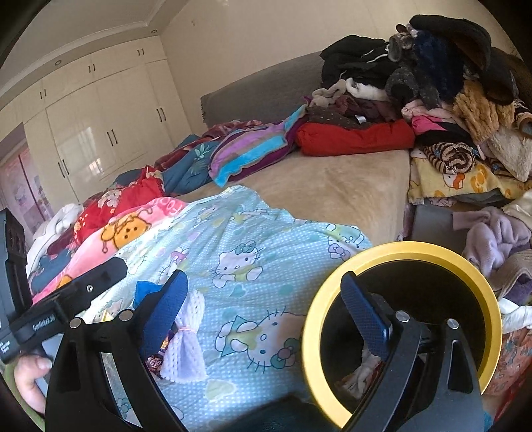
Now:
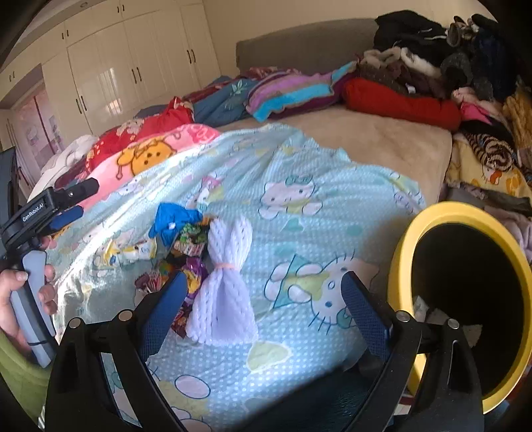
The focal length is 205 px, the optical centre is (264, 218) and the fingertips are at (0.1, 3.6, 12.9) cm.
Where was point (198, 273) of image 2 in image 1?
[166, 335]
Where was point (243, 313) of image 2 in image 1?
[195, 362]
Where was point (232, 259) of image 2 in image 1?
[189, 323]
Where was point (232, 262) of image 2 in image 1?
[188, 325]
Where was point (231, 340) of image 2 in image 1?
[192, 379]
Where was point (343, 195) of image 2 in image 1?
[279, 258]
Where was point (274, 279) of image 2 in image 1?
[221, 335]
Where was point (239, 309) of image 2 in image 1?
[193, 359]
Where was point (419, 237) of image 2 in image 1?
[333, 292]
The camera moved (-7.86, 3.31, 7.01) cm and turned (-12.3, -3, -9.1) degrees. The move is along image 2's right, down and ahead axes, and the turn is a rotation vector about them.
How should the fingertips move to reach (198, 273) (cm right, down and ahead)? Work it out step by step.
Same point in image 1: (166, 335)
Lens distortion: too large to triangulate
Depth by eye ≈ 18.6 cm
Right of the camera ≈ -6.4 cm
Down from the camera ≈ 5.3 cm
From the fingertips = (right, down, depth) - fingertips = (-6.4, 5.3, 18.6) - (0.1, 3.6, 12.9) = (-6.5, 1.7, 5.7) cm
Is that point where the fingertips would close? no
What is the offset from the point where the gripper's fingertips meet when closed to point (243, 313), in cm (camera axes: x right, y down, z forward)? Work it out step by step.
Same point in image 1: (195, 362)
Lens distortion: too large to triangulate
Depth by eye ≈ 16.0 cm
Right of the camera ≈ -1.8 cm
Down from the camera ≈ 8.1 cm
From the fingertips = (right, down, depth) - fingertips = (-1.8, 8.1, 16.0) - (0.1, 3.6, 12.9) = (-1.9, 4.5, 3.1) cm
Is that point where the fingertips would close? no
